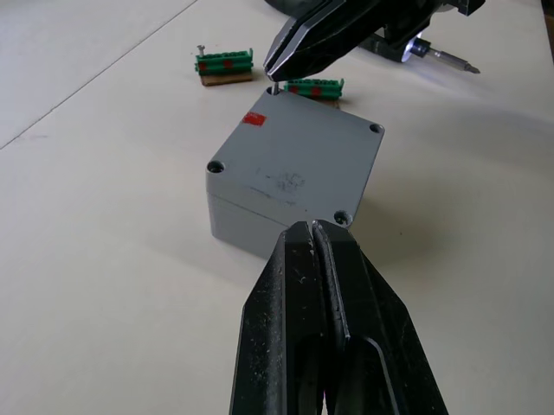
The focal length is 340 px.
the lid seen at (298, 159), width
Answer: 2.8 inches
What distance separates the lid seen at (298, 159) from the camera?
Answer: 6.6 inches
